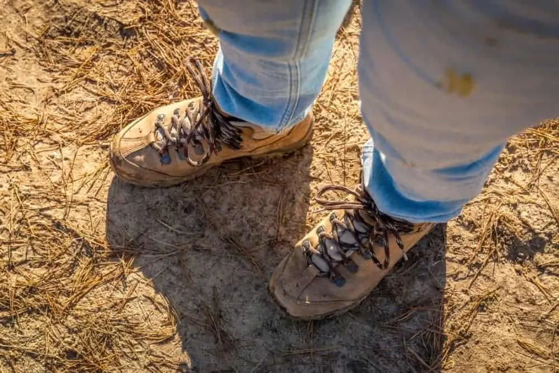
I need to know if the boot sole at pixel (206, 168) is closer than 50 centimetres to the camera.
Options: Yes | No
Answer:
No
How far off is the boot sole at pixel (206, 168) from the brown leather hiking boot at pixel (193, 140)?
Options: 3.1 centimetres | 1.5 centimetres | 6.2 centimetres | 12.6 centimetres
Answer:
6.2 centimetres
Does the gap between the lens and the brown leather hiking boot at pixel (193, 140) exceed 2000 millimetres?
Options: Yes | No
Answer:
No
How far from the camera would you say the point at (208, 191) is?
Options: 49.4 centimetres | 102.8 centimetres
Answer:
102.8 centimetres
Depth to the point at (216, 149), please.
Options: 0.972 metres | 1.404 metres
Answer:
0.972 metres
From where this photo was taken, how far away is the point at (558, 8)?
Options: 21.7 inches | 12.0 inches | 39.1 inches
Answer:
21.7 inches
